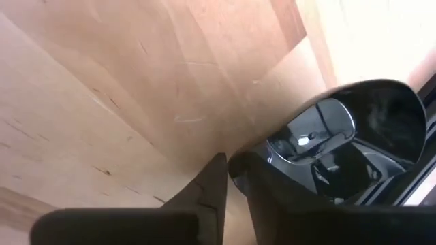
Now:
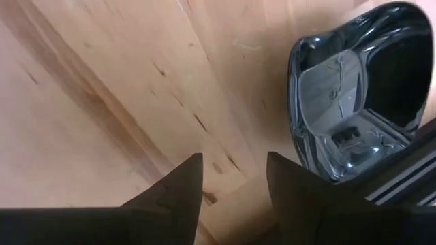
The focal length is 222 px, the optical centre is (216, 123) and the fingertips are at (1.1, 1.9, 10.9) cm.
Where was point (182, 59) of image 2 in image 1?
[124, 154]
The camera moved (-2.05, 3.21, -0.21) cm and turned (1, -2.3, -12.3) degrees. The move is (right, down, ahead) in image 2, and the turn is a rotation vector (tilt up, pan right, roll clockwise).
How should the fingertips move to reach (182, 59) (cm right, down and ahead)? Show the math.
In image 1: (124, 154)
Lens distortion: small
Without the rotation = (124, 154) rotated by (-1, 2.3, 12.3) degrees = (129, 138)
Disparity in y = 138 - 59 = 79 px
Pixels from centre = 138 - 123 = 15 px
Depth = (focal length * move down - pixels from centre * move ahead) / disparity = (222 * 3.21 - 15 * (-0.21)) / 79 = (712.62 - (-3.15)) / 79 = 715.77 / 79 = 9.1 cm
Right of the camera = (x - centre x) * depth / focal length = (182 - 216) * 9.1 / 222 = -1.4 cm
Down from the camera = (y - centre y) * depth / focal length = (59 - 123) * 9.1 / 222 = -2.6 cm
Offset = (right, down, depth) - fingertips = (-1.4, -2.6, 9.1) - (1.1, 1.9, 10.9) = (-2.5, -4.5, -1.8) cm
Would the fingertips close on that exact spot? no
